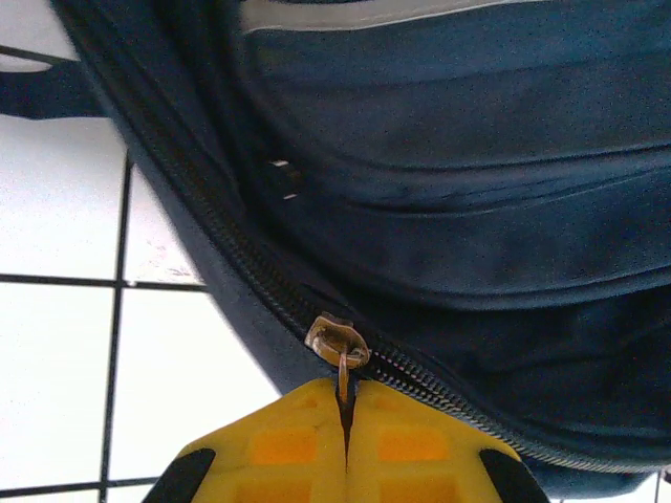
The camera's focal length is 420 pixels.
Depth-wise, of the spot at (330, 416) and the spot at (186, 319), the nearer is the spot at (330, 416).
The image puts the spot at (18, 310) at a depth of 0.188 metres.
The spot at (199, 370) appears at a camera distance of 0.214 metres.
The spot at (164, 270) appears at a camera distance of 0.206 metres.
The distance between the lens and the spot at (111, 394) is 0.202 metres.
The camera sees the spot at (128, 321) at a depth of 0.202 metres.
